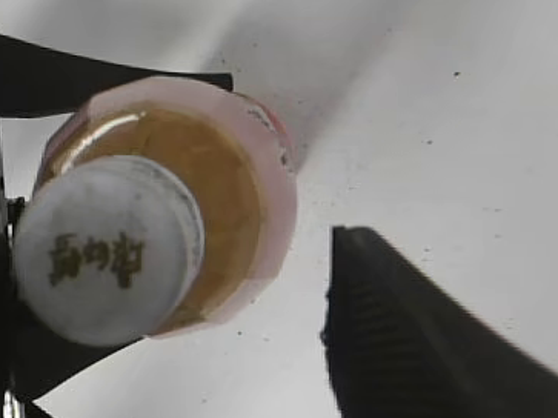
[request] If the camera had to dodge the bottle at pixel (x=156, y=226), which way should it dodge, right or left?
A: right B: left
[reply] A: right
[request] If this image were projected onto a see-through screen, is the bottle at pixel (x=156, y=226) on the right or left for viewers on the projector's side?
A: right B: left
[reply] B: left
